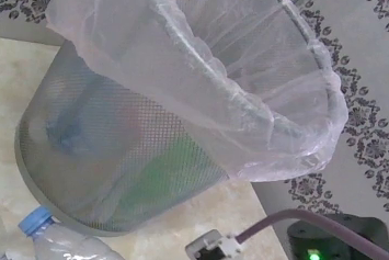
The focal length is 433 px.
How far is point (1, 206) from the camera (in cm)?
47.1
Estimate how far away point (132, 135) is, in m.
0.382
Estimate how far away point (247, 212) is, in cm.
74.7
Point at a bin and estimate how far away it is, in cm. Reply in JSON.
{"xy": [95, 161], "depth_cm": 42.3}
